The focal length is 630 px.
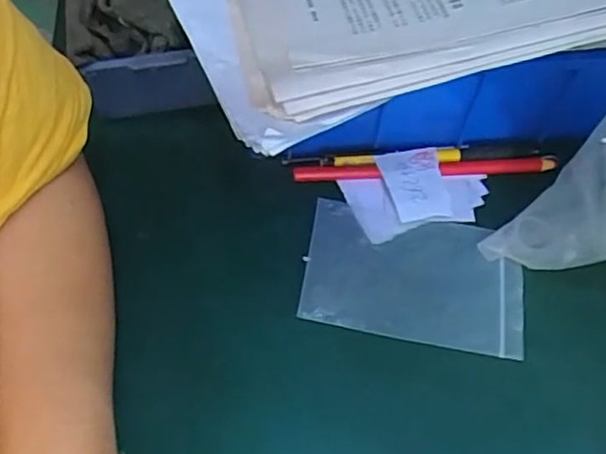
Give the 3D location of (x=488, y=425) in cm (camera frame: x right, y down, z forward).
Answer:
(9.5, 10.2, 32.2)

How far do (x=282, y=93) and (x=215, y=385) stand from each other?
157 mm

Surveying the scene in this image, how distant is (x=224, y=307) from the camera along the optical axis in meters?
0.352

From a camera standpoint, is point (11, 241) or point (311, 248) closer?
point (11, 241)

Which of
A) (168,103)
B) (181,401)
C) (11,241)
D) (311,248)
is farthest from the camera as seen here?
(168,103)

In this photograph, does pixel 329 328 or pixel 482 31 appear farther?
pixel 329 328

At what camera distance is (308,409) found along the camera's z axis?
1.071 ft

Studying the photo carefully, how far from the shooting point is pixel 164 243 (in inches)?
14.53

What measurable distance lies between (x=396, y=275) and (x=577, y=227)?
10.1cm

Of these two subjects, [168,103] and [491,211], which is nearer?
[491,211]

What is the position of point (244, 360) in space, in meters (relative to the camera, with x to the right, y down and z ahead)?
(-0.032, 0.073, 0.340)

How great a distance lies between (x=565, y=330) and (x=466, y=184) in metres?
0.105

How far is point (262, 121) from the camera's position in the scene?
0.293 metres

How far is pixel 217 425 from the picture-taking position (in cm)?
32.2

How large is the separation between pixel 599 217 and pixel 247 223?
0.639 feet

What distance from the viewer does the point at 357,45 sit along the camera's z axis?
11.95 inches

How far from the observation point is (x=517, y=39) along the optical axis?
0.293 meters

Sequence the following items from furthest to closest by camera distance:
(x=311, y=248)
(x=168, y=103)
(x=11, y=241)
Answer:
(x=168, y=103), (x=311, y=248), (x=11, y=241)

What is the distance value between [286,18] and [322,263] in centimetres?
13.6

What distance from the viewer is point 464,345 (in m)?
0.342

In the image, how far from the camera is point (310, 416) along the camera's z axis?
1.066ft

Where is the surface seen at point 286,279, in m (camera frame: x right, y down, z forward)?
(-0.009, 0.030, 0.360)

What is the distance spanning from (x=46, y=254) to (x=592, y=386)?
0.926ft
